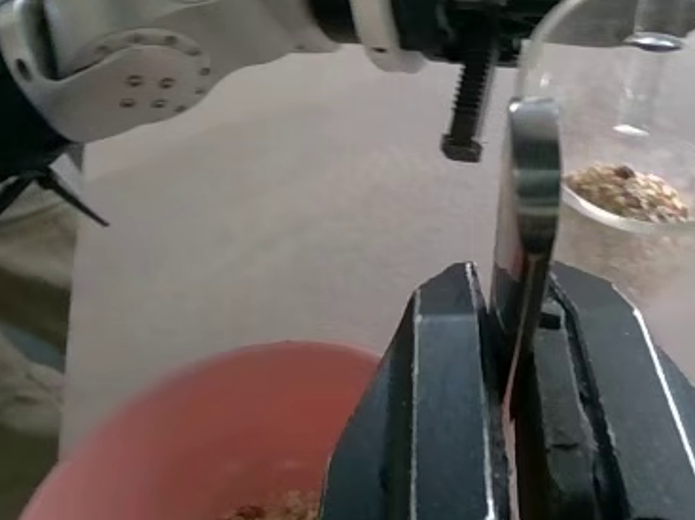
Let me check the distance from the spoon handle at (x=529, y=184) to point (x=343, y=292). Use mm. Roughly is fine. Answer absent if you can't see it.

~262 millimeters

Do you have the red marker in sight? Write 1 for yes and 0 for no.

0

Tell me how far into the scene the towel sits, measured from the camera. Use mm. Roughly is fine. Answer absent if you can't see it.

absent

